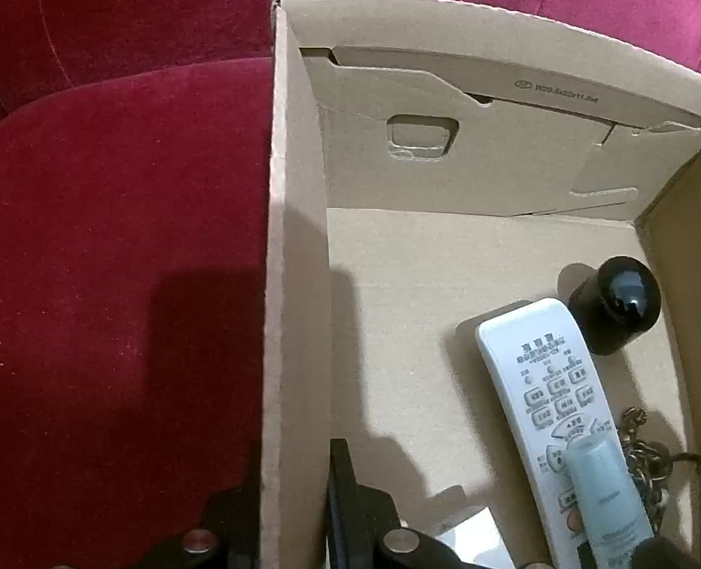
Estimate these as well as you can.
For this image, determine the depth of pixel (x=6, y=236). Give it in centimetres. about 21.3 centimetres
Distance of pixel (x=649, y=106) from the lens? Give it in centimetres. about 15.7 centimetres
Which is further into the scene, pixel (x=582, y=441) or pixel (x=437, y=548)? pixel (x=582, y=441)
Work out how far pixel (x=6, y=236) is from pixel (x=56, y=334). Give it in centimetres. about 8.9 centimetres
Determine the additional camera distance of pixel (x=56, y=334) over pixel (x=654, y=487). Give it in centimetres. about 4.1 centimetres
